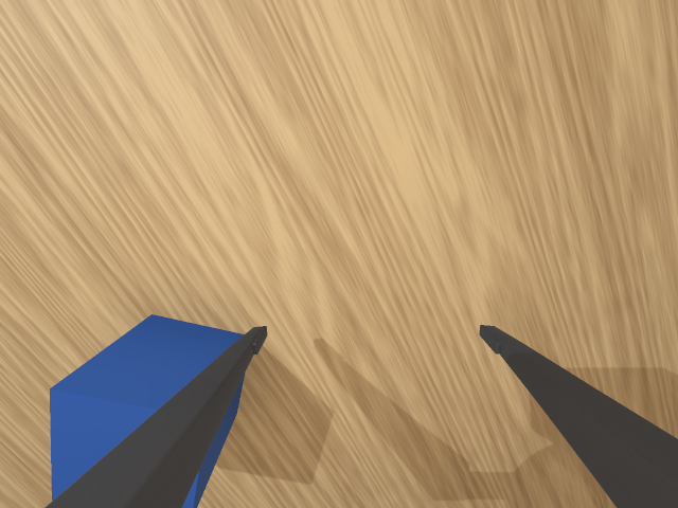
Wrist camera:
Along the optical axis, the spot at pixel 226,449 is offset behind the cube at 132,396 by 8 cm.
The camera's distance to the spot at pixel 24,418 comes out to 17 cm.
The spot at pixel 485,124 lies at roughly 13 cm from the camera.
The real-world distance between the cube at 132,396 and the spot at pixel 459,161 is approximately 17 cm.
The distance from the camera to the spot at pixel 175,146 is 13 cm.
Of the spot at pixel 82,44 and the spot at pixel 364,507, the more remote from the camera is the spot at pixel 364,507.
